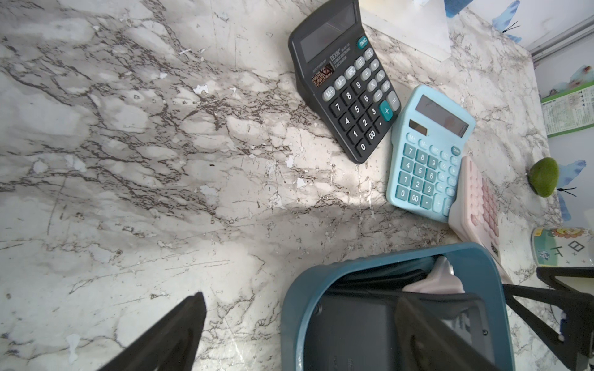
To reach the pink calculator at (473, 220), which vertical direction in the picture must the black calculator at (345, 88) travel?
down
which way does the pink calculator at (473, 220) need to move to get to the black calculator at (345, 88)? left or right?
left
